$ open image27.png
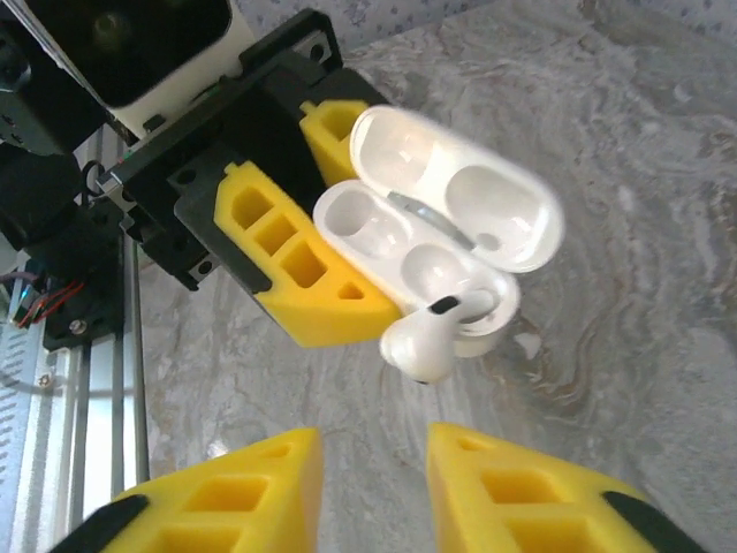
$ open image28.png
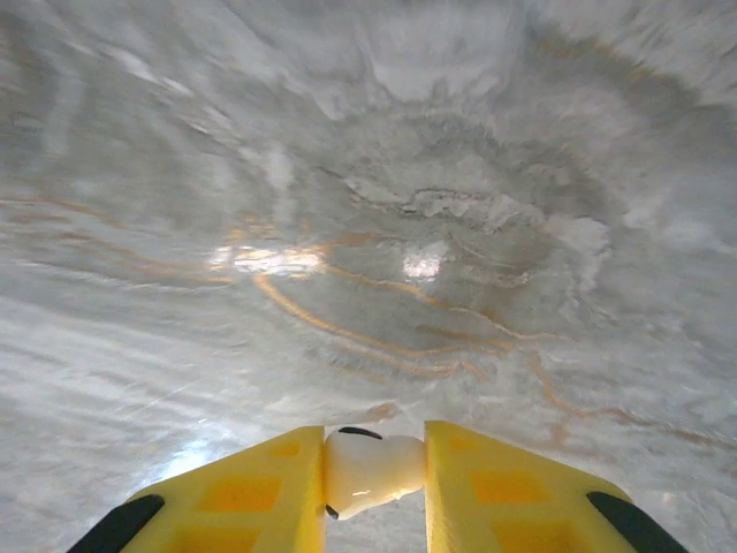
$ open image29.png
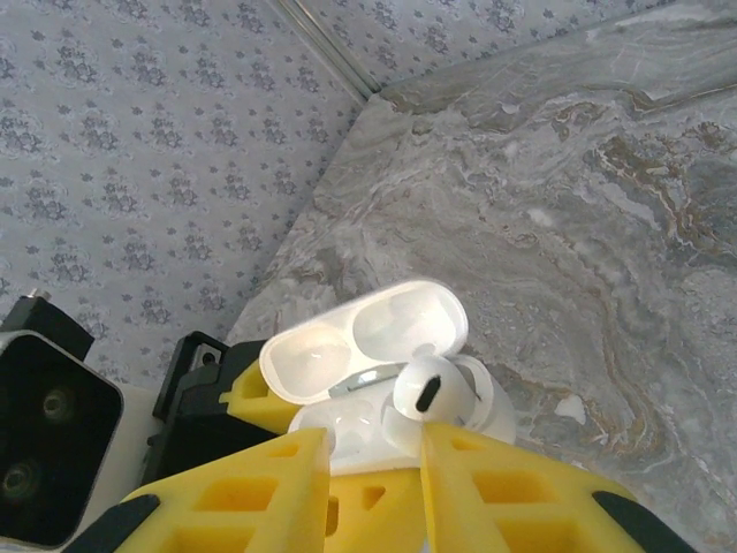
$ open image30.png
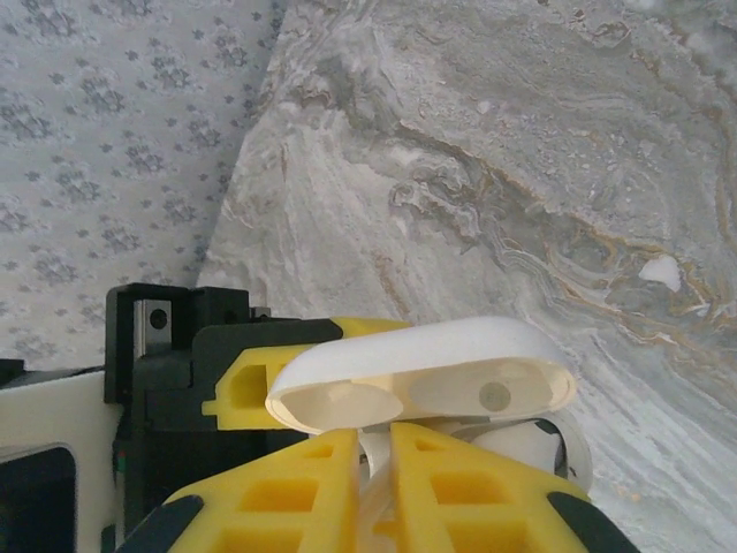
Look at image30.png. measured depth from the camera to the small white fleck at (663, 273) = 253 millimetres
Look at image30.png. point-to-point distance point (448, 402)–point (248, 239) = 512 millimetres
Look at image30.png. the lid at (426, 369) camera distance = 79 millimetres
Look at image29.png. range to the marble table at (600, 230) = 363 millimetres
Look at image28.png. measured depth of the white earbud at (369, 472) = 84 millimetres
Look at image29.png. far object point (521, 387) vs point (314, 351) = Point (521, 387)
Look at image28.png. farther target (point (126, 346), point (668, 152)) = Point (126, 346)
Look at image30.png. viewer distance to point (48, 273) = 567 millimetres
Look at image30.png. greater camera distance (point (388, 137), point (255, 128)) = Point (255, 128)
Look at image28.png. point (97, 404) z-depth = 141 millimetres
